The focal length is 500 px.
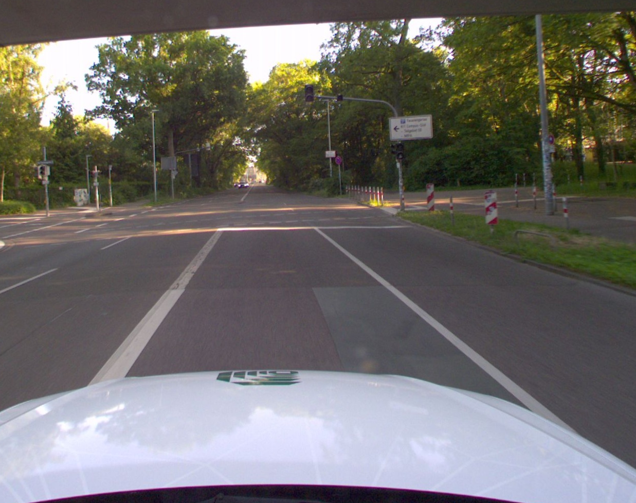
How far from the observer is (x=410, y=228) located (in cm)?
1603

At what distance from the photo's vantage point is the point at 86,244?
14.3 metres

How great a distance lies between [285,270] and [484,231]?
6.74m

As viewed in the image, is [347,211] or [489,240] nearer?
[489,240]

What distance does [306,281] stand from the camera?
7677 millimetres

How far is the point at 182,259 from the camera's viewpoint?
32.6ft

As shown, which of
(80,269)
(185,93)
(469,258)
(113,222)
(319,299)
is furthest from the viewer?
(185,93)

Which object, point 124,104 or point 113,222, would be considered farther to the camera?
point 124,104

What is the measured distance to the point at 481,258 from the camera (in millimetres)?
10193

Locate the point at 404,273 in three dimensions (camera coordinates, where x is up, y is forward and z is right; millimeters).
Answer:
(-318, 8467, 1338)

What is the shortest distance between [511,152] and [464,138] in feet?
15.4

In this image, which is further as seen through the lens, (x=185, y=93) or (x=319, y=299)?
(x=185, y=93)

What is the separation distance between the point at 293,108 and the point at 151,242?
53331mm

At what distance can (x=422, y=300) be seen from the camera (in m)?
6.64

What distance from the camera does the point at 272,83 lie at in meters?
66.5

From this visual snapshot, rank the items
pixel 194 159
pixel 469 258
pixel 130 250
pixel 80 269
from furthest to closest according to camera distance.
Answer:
pixel 194 159, pixel 130 250, pixel 469 258, pixel 80 269

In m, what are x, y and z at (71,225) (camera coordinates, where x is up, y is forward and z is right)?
(1.22, 23.36, -12.24)

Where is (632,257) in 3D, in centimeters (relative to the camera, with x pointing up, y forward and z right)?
(-3, 874, 488)

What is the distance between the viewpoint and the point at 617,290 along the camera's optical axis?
24.4ft

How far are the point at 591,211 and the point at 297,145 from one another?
5093 centimetres

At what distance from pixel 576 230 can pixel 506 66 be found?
13542 mm

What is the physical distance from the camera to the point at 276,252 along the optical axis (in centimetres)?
1090

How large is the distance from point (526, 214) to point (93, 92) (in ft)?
155
